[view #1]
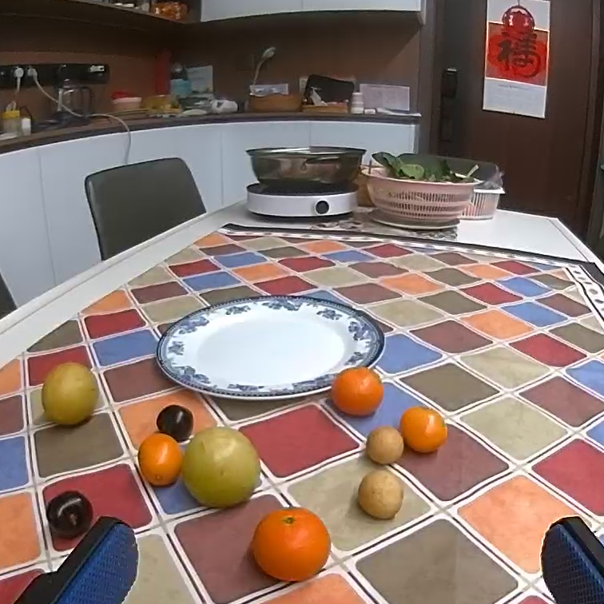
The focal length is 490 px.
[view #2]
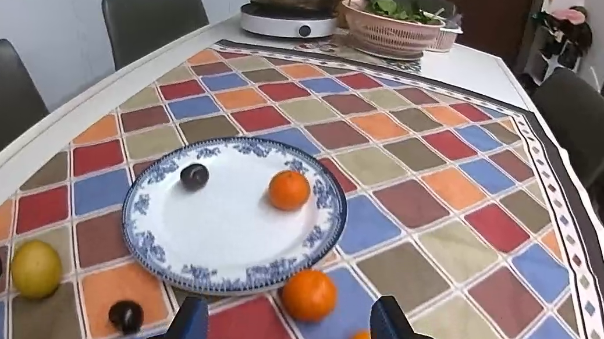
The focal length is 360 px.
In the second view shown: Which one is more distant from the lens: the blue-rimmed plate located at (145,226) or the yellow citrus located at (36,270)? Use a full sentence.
Comparing the yellow citrus located at (36,270) and the blue-rimmed plate located at (145,226), the more distant object is the blue-rimmed plate.
